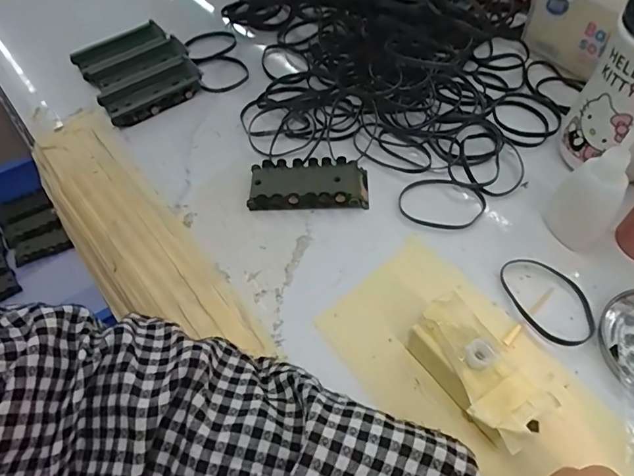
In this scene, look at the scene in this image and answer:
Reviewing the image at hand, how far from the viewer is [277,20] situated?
52.8 cm

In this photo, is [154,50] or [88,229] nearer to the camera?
[88,229]

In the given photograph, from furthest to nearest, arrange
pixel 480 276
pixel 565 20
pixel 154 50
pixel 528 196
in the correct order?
pixel 154 50, pixel 565 20, pixel 528 196, pixel 480 276

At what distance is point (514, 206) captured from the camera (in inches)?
14.35

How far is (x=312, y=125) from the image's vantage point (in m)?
0.42

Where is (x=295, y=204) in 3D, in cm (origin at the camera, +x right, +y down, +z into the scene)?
(-1.7, -2.7, 37.0)

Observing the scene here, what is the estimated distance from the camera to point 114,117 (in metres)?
0.44

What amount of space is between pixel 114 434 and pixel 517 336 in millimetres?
246

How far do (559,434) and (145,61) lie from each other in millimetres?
486

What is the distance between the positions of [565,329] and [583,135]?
0.506 feet

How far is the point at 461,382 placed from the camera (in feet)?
0.84

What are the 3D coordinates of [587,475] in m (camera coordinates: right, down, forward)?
(0.127, 0.111, 0.214)

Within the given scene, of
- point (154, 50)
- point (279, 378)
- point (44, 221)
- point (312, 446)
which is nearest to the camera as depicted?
point (312, 446)

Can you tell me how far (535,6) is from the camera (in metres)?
0.44

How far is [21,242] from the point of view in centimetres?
70.7

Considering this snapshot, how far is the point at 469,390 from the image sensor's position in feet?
0.83

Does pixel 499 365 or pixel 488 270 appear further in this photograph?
pixel 488 270

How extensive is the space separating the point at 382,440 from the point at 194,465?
85 mm

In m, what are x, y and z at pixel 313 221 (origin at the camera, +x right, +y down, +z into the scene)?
(-0.003, -0.013, 0.368)

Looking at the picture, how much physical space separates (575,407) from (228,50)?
1.479 ft

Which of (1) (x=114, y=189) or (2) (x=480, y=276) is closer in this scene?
(2) (x=480, y=276)

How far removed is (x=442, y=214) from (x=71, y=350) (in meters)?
0.27

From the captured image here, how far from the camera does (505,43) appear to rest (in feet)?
1.61
